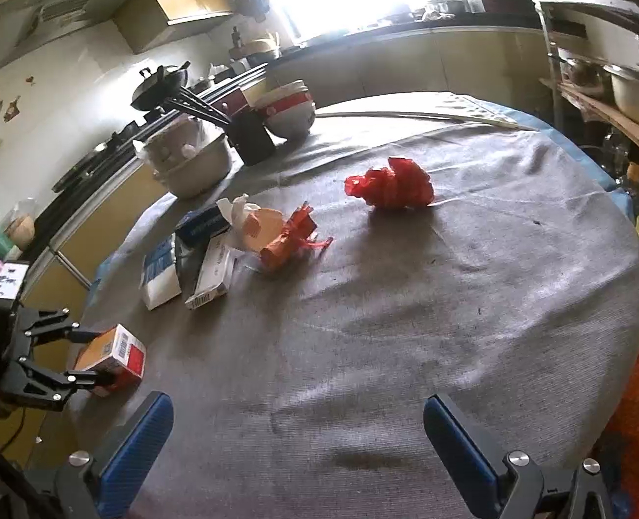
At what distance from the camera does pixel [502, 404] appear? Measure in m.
Maybe 0.138 metres.

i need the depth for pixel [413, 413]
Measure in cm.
It's roughly 15.7 centimetres from the lens.

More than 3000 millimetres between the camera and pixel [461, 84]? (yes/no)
No.

